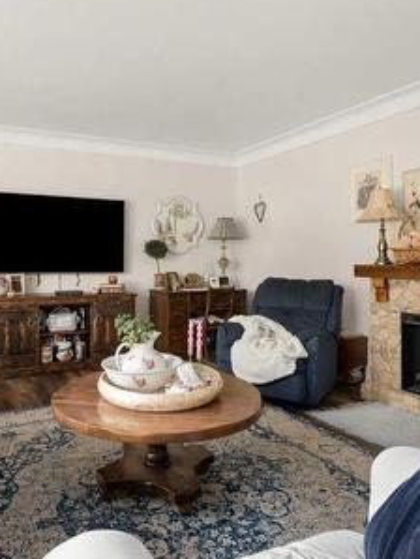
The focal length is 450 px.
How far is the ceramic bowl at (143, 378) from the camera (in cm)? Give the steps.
Edge pixels: (101, 365), (181, 361)
Real size ~ 36.7 cm
Size in the image = sqrt((181 - 101)**2 + (365 - 361)**2) = 80 px
Distance from the camera = focal length * real size / size in the image = 450 * 36.7 / 80 = 206.4 cm
